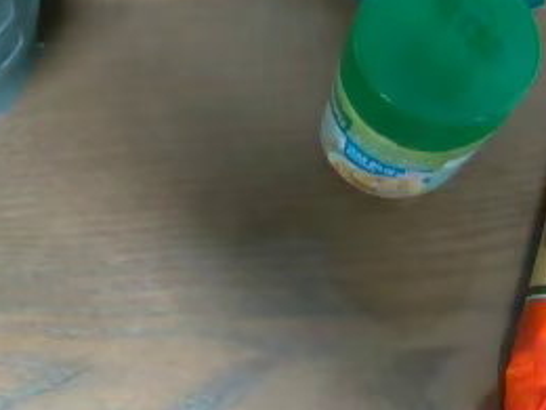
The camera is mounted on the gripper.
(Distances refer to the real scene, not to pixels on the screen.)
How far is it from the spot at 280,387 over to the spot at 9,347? about 11.9 centimeters
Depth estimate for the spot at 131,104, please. about 32.6 centimeters
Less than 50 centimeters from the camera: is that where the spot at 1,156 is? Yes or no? yes
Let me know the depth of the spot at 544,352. about 27.7 centimeters
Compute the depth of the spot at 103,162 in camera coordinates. about 31.5 centimeters
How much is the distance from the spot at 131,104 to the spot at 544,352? about 20.8 centimeters
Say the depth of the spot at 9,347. about 28.4 centimeters
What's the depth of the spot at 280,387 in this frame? about 28.9 centimeters
